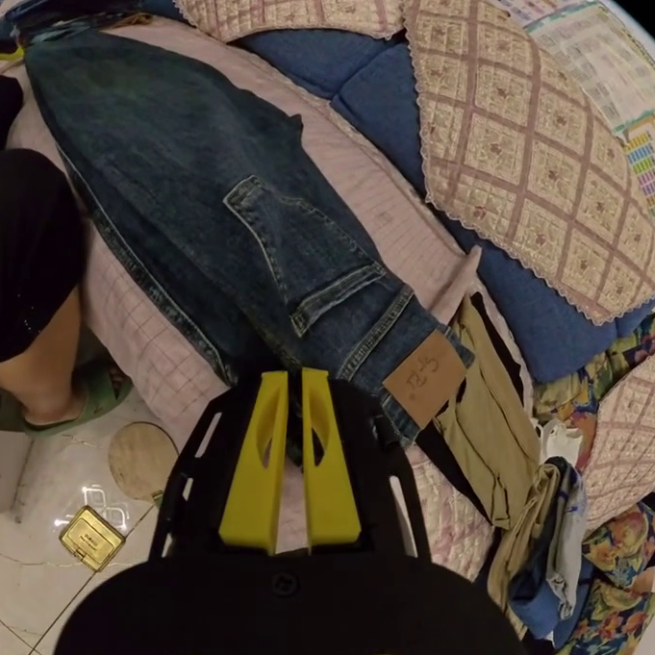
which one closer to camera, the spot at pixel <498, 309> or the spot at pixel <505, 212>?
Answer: The spot at pixel <505, 212>
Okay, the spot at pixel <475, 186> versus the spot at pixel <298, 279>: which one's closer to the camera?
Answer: The spot at pixel <298, 279>
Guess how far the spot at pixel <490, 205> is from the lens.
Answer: Approx. 715 mm
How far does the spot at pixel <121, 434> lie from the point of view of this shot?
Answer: Approx. 746 mm
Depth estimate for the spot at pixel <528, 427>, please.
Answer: Approx. 644 mm
